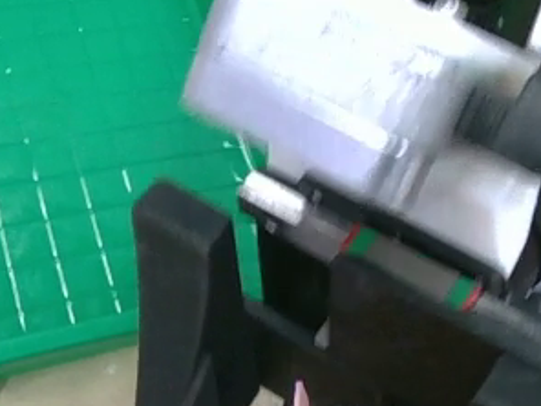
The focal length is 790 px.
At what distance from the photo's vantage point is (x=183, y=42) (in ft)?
1.851

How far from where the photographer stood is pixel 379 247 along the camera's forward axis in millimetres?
163

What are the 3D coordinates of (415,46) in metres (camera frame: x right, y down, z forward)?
(0.021, -0.022, 0.116)

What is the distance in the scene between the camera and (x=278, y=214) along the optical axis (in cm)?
17.8

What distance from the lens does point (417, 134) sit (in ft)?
0.384

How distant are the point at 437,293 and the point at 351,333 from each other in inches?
1.30

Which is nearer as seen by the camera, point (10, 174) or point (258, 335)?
point (258, 335)

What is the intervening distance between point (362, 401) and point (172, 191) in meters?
0.077

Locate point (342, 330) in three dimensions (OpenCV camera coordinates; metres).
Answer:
(0.017, 0.030, 0.184)

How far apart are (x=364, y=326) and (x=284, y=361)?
1.81 inches

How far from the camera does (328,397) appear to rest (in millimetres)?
216

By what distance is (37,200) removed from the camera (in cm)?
48.2

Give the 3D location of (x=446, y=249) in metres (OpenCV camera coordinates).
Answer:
(0.036, 0.009, 0.156)

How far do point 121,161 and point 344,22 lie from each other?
0.400 m

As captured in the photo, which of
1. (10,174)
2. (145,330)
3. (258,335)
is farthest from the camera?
(10,174)

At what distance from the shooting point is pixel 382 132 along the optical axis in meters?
0.117

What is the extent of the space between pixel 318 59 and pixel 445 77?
1.9 cm

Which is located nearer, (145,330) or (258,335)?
(145,330)

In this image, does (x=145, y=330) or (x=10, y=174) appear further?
(x=10, y=174)

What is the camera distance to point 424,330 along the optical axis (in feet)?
0.531

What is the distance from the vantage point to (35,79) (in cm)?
52.6

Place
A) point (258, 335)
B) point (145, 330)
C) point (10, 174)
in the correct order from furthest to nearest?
point (10, 174) > point (258, 335) > point (145, 330)
